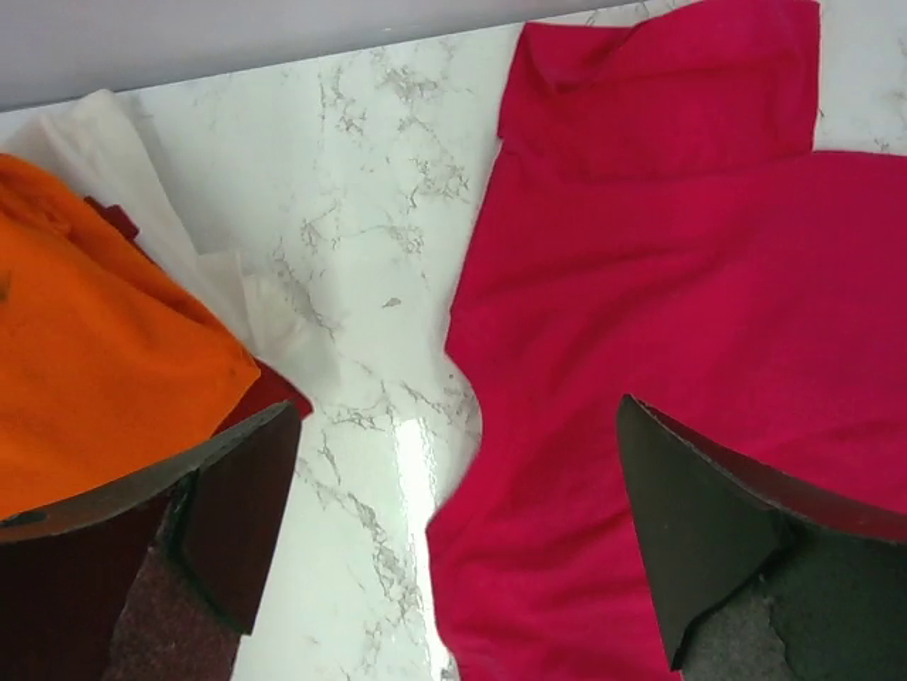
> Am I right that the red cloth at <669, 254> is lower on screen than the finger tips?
No.
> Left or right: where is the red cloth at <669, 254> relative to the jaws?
I'm going with right.
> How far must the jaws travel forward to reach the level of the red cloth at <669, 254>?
18.5 centimetres along the approach axis.
